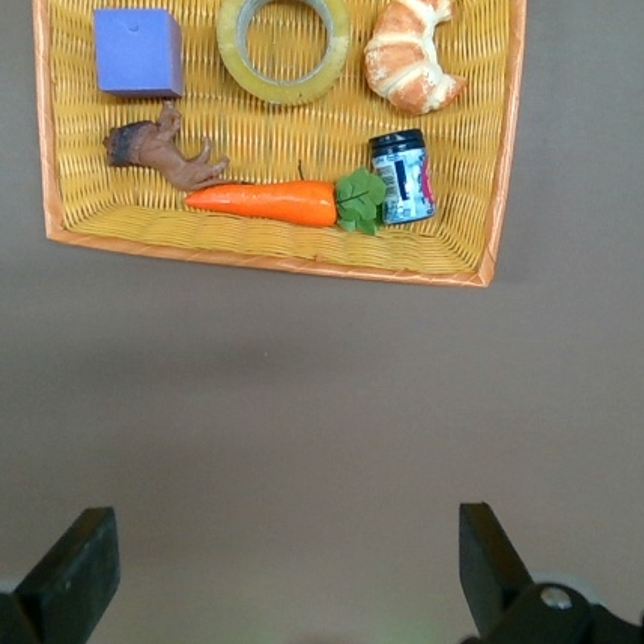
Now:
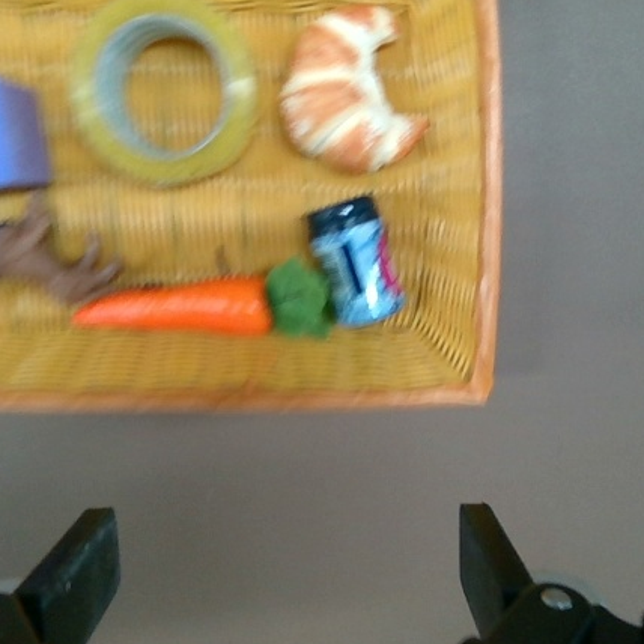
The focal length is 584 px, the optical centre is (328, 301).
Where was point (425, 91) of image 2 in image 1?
[467, 59]
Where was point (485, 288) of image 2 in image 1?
[496, 203]
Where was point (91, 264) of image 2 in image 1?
[204, 160]
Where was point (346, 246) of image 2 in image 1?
[399, 163]
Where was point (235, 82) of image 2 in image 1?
[335, 35]
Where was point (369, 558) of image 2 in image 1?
[383, 414]
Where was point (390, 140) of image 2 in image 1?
[439, 91]
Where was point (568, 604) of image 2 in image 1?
on the gripper
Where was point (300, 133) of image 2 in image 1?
[376, 78]
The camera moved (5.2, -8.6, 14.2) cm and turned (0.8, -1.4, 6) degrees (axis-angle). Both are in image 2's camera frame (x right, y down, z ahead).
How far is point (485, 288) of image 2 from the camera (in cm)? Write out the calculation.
In image 1: (496, 203)
Lens distortion: small
Corrected for the turn = (496, 203) rotated by (-0.8, 1.4, -6) degrees = (500, 193)
Parallax in y = 193 - 288 = -95 px
Pixels from centre = 193 - 301 = -108 px
Depth = (focal length * move down - pixels from centre * move ahead) / parallax = (584 * (-8.6) - (-108) * 14.2) / (-95) = (-5022.4 - (-1533.6)) / (-95) = -3488.8 / (-95) = 36.7 cm
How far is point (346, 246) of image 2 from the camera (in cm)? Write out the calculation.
In image 1: (399, 163)
Lens distortion: small
Corrected for the turn = (399, 163) rotated by (-0.8, 1.4, -6) degrees = (399, 164)
Parallax in y = 164 - 246 = -82 px
Pixels from centre = 164 - 301 = -137 px
Depth = (focal length * move down - pixels from centre * move ahead) / parallax = (584 * (-8.6) - (-137) * 14.2) / (-82) = (-5022.4 - (-1945.4)) / (-82) = -3077 / (-82) = 37.5 cm
